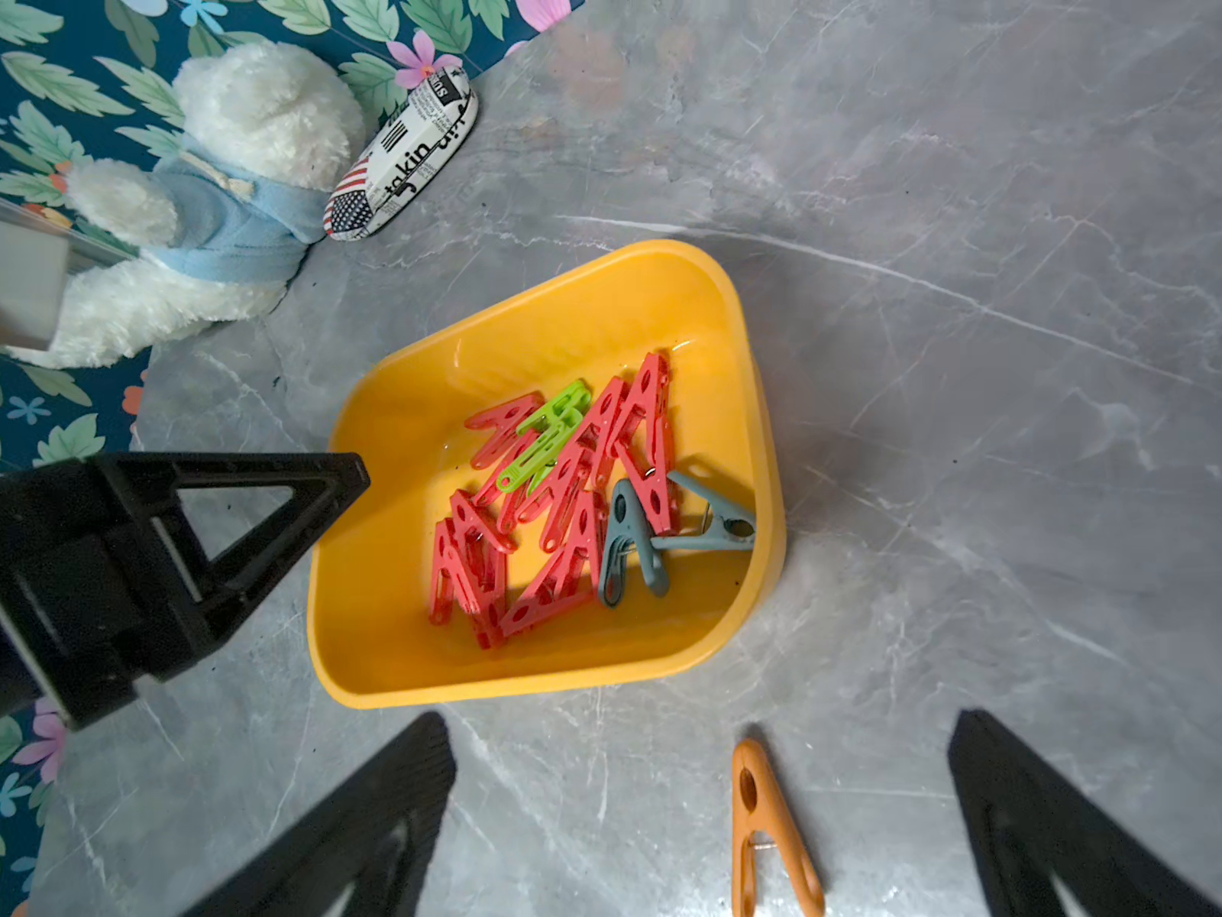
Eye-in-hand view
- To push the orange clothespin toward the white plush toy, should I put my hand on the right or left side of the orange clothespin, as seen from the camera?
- Right
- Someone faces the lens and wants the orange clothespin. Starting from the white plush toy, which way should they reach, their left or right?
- Left
